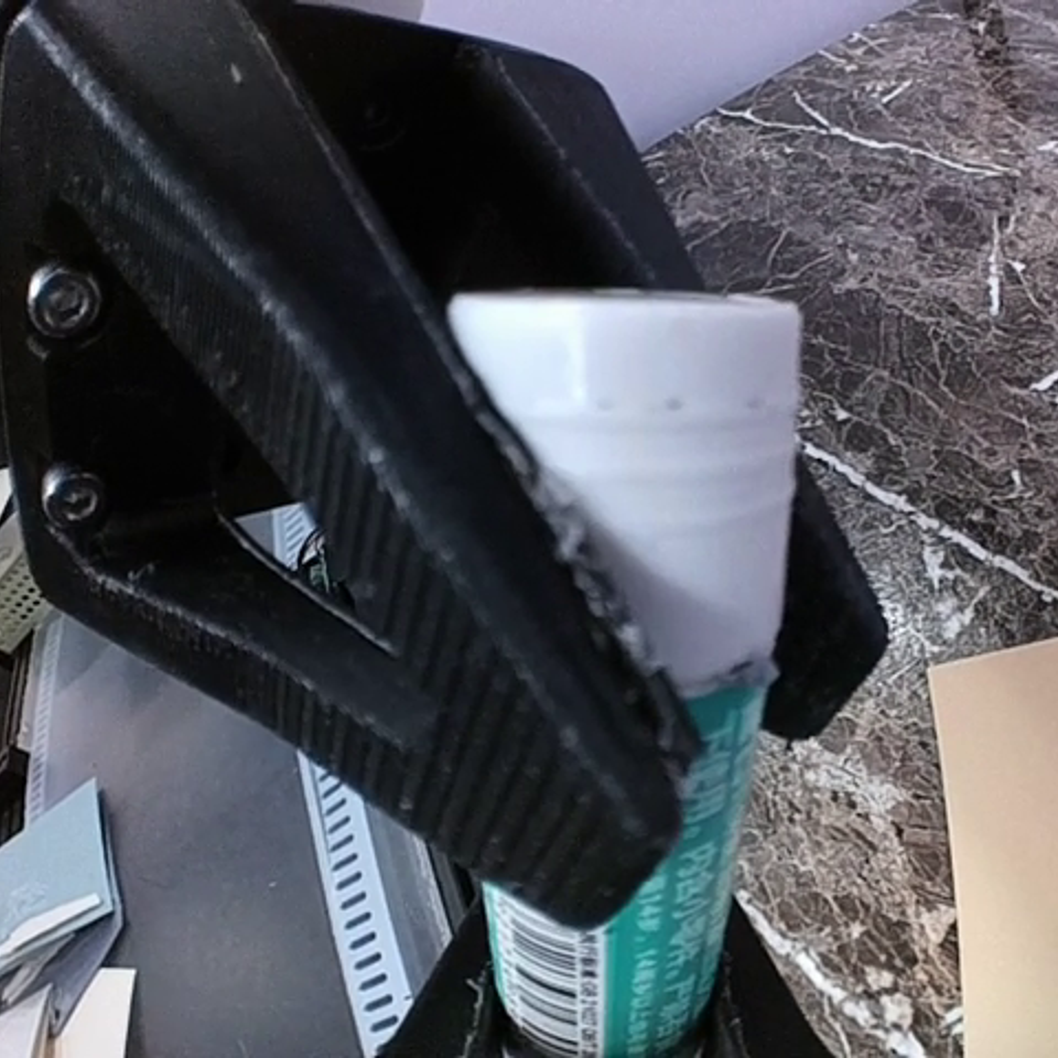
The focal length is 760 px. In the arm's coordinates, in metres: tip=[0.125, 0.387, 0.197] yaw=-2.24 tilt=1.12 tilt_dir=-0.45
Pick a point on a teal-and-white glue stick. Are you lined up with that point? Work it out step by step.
Teal-and-white glue stick: pixel (653, 402)
Spot straight below the gripper: (820, 958)
Offset right in the image: about 0.035 m, after correcting for the viewing angle (in raw pixels, the point is left of the landing spot)
Offset up in the image: about 0.016 m
Image right, in the arm's axes = (cos(yaw), sin(yaw)) = (cos(-2.24), sin(-2.24)) = (-0.620, -0.784)
Image up, in the arm's axes = (-sin(yaw), cos(yaw)) = (0.784, -0.620)
Move = offset right * image right + offset up * image up = 0.035 * (-0.620, -0.784) + 0.016 * (0.784, -0.620) = (-0.009, -0.037) m
Goal = tip + move = (0.125, 0.387) + (-0.009, -0.037) = (0.116, 0.350) m
Distance to move = sqrt((-0.009)^2 + (-0.037)^2) = 0.038 m
Lined up (within 0.02 m)? 0.038 >= 0.02, so no
